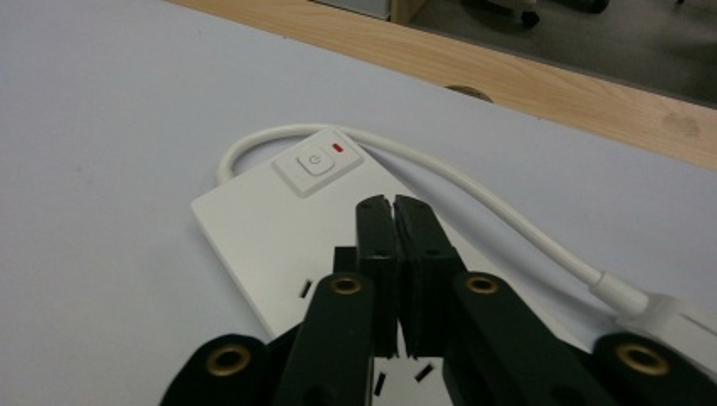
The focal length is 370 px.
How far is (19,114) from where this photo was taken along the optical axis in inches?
9.70

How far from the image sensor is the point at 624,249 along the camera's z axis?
183 mm

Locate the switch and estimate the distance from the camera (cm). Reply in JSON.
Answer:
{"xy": [315, 161], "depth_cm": 18.0}

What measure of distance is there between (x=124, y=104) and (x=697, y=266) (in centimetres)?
34.8

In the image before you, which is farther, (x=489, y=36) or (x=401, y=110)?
(x=489, y=36)

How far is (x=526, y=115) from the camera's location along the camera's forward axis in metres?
0.241

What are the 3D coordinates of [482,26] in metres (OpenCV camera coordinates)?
(0.553, -0.781, 1.619)

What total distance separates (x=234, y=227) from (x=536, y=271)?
14.2 centimetres

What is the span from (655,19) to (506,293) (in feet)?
7.271

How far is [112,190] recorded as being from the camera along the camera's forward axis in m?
0.207

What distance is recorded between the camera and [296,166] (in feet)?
0.586

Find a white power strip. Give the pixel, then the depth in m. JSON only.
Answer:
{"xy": [254, 229], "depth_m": 0.161}

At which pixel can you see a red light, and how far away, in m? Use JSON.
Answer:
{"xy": [339, 148], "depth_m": 0.186}

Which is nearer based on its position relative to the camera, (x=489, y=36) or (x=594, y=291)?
(x=594, y=291)

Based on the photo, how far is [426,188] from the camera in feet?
0.671

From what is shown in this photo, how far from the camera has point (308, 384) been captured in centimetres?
4.9

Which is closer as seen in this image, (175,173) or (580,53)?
(175,173)

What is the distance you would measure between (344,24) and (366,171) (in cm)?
23.5

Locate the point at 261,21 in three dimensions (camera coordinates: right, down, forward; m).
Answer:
(-0.095, -0.178, 0.360)

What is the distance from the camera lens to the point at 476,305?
64 millimetres
